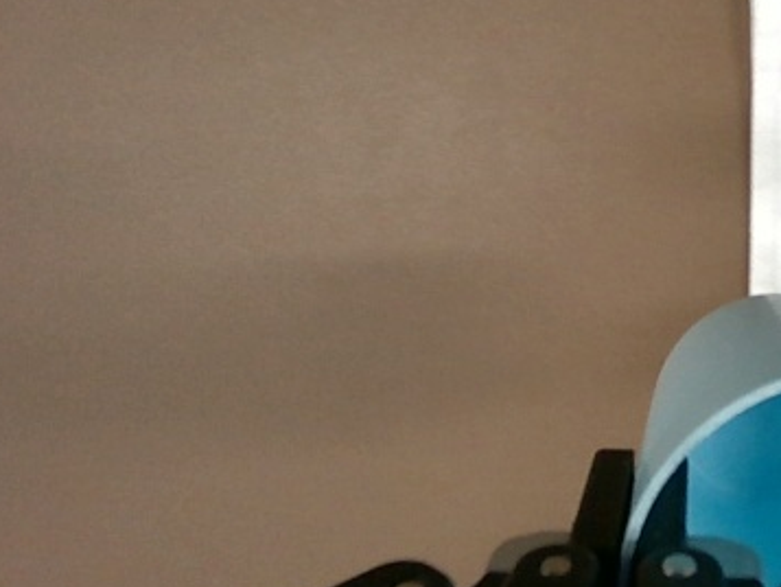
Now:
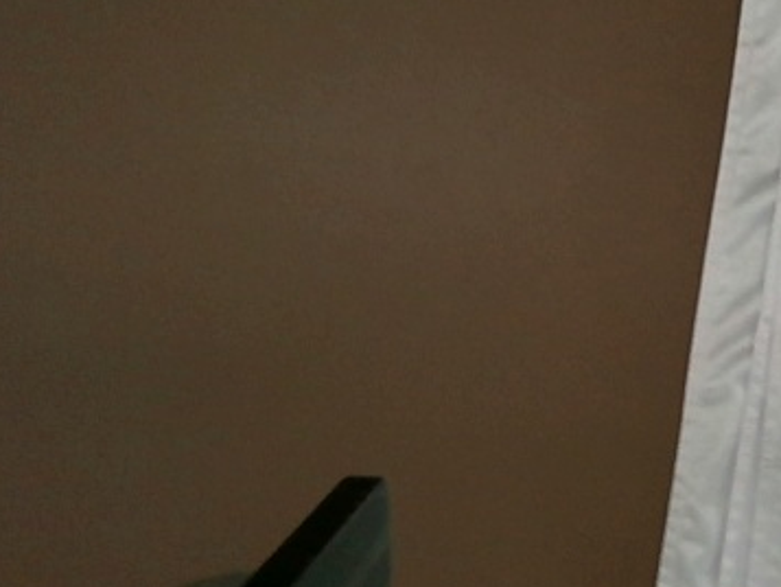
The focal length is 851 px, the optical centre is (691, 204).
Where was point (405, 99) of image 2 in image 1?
[203, 352]
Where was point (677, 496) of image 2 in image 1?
out of view
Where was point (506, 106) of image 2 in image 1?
[378, 340]
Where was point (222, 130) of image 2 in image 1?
out of view
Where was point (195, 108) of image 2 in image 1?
out of view
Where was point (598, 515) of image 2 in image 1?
out of view
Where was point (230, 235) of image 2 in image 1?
out of view
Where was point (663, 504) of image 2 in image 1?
out of view
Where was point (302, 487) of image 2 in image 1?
out of view
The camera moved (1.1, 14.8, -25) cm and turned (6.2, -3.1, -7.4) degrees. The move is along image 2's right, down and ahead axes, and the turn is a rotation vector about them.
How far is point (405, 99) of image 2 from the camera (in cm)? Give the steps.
Match in image 1: (203, 352)
Lens distortion: small
Corrected for the turn = (203, 352) rotated by (-6.2, 3.1, 7.4) degrees = (233, 382)
Parallax in y = 382 - 99 = 283 px
Pixels from centre = 382 - 204 = 178 px
Depth = (focal length * move down - pixels from centre * move ahead) / parallax = (851 * 14.8 - 178 * (-25)) / 283 = (12594.8 - (-4450)) / 283 = 17044.8 / 283 = 60.2 cm
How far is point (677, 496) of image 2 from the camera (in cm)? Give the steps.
Match in image 1: out of view, so can't triangulate
Estimated depth ~ 58.8 cm
